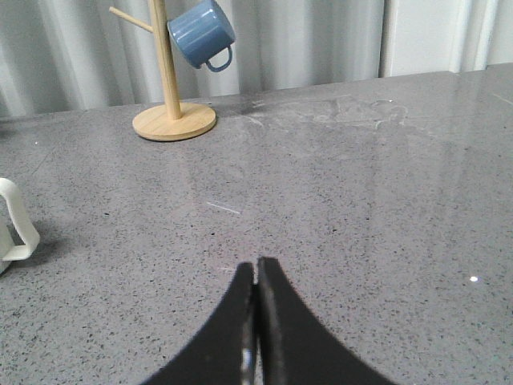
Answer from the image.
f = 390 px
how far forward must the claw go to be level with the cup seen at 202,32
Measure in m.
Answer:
0.438 meters.
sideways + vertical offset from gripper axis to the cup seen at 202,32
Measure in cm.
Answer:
Left: 6.7 centimeters, up: 7.5 centimeters.
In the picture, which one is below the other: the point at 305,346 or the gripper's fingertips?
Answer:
The point at 305,346.
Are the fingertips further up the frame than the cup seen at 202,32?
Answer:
No.
